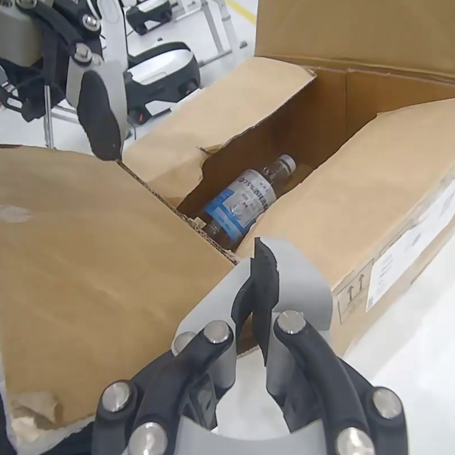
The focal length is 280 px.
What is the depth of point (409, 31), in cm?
20.8
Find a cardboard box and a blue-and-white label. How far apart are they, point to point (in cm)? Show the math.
Cardboard box: at (385, 81), depth ≈ 24.6 cm
Blue-and-white label: at (238, 206), depth ≈ 35.8 cm
Difference in the image plane ≈ 17.6 cm
Depth difference = 35.8 − 24.6 = 11.2 cm
Straight-line distance = √(difference in the image plane² + depth difference²) = √(17.6² + 11.2²) = 20.9 cm
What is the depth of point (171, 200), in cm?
28.6
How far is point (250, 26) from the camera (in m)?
2.67
